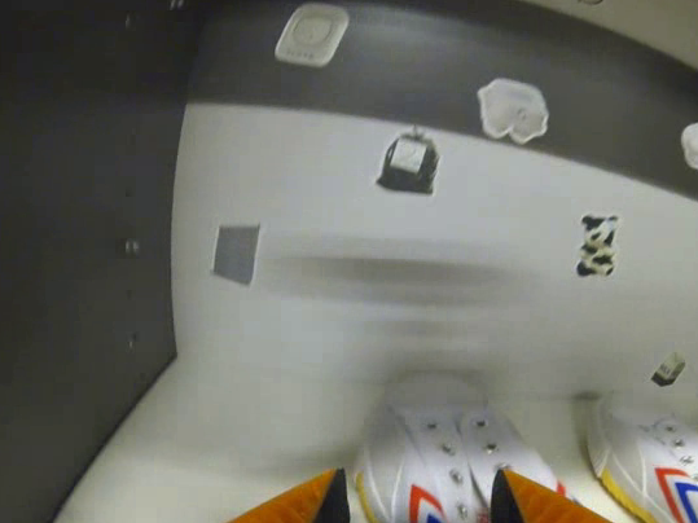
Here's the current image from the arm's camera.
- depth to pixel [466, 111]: 0.24 metres.
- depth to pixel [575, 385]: 0.29 metres.
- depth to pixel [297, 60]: 0.24 metres.
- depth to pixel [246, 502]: 0.18 metres.
